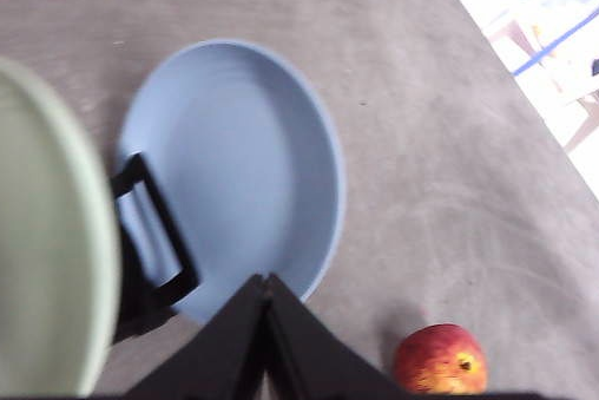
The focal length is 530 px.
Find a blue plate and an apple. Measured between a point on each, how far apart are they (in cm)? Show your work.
Blue plate: at (230, 165), depth ≈ 39.7 cm
Apple: at (442, 359), depth ≈ 44.3 cm
Gap in the image plane ≈ 23.4 cm
Depth gap = 44.3 − 39.7 = 4.6 cm
Distance = √(gap in the image plane² + depth gap²) = √(23.4² + 4.6²) = 23.8 cm
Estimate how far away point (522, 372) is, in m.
0.58
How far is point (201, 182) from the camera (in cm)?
41.4
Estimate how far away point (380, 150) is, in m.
0.65
